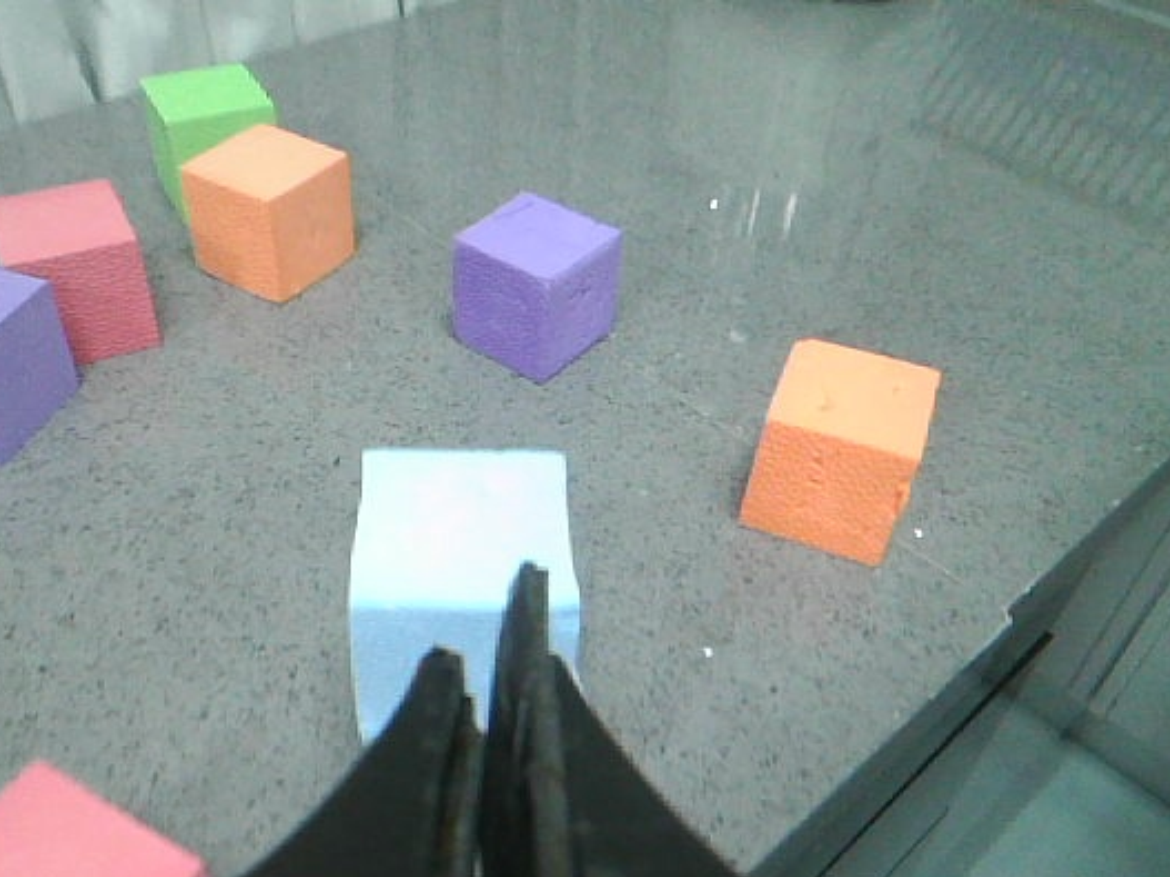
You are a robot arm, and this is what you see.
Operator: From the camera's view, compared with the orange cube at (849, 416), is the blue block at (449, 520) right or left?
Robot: left
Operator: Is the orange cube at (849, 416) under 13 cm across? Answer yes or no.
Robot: yes
